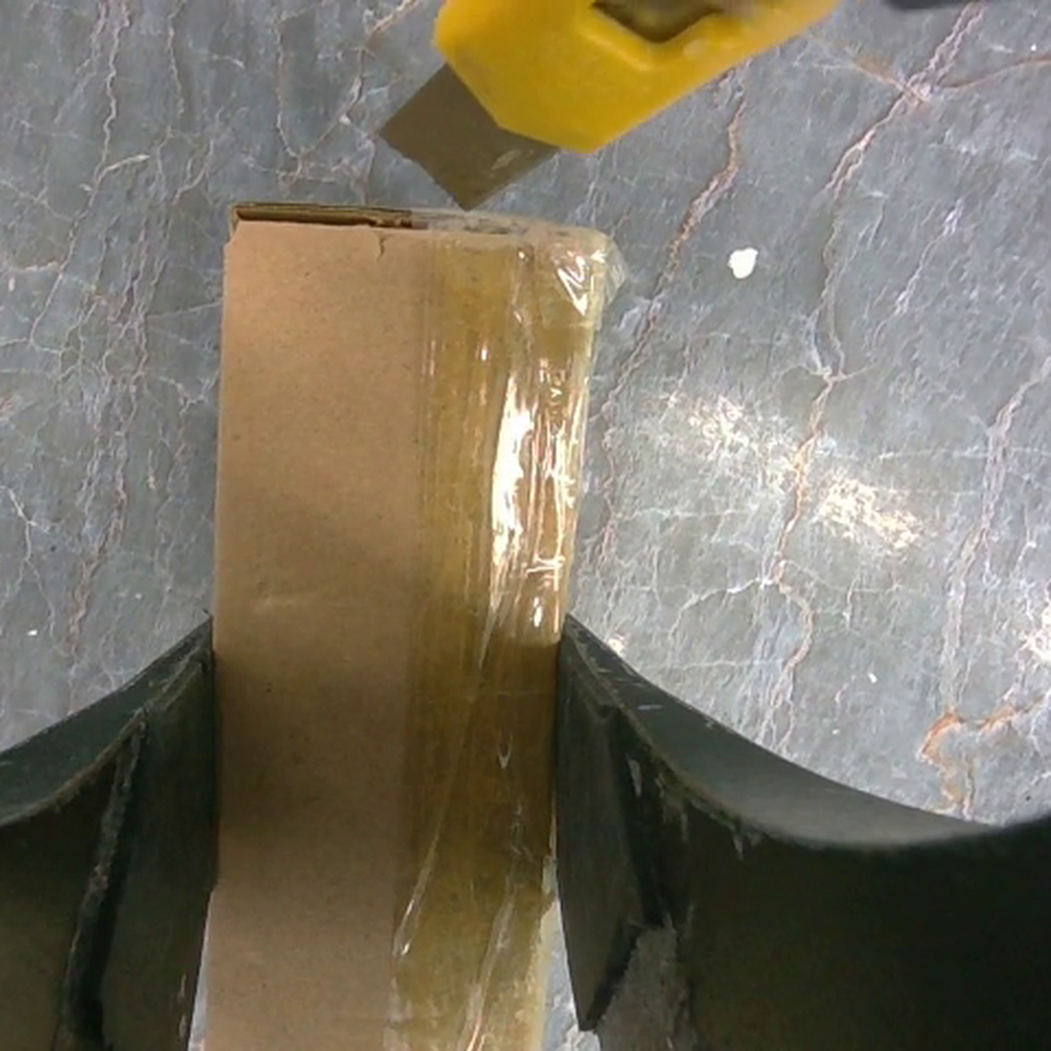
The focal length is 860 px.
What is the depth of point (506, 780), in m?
0.127
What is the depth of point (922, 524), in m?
0.213
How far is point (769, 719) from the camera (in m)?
0.219
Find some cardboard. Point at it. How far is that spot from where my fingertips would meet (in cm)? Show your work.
Where the fingertips would meet: pixel (385, 640), depth ≈ 14.9 cm
Cardboard: pixel (408, 351), depth ≈ 11.9 cm
Forward = object depth - fingertip depth = 11.9 - 14.9 = -3.0 cm
Right of the fingertips ≈ 0.4 cm
Down from the fingertips ≈ -4.4 cm
Total distance = sqrt(forward^2 + right^2 + down^2) = sqrt((-3.0)^2 + 0.4^2 + (-4.4)^2) = 5.3 cm
